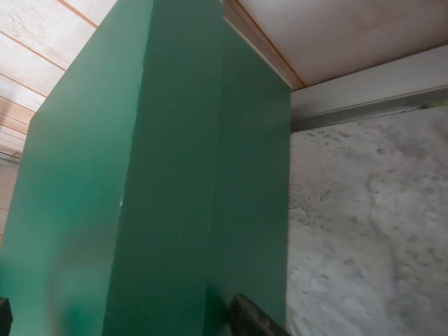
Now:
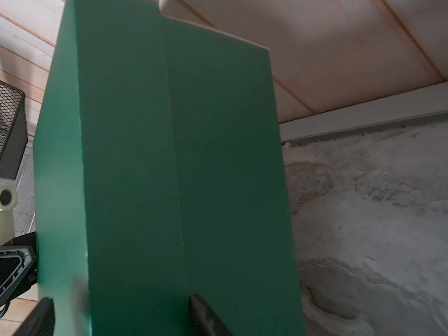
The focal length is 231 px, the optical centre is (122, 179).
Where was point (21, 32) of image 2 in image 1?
out of view
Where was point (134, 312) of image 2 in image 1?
moved
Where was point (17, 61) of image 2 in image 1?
out of view
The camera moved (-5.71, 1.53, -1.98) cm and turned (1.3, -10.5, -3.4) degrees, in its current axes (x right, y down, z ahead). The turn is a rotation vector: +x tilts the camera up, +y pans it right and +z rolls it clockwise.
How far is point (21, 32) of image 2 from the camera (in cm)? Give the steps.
Match in image 1: out of view, so can't triangulate
Depth ~ 27.4 cm
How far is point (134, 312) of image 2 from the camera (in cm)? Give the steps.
Match in image 1: it moved, so can't triangulate
Depth ~ 7.2 cm
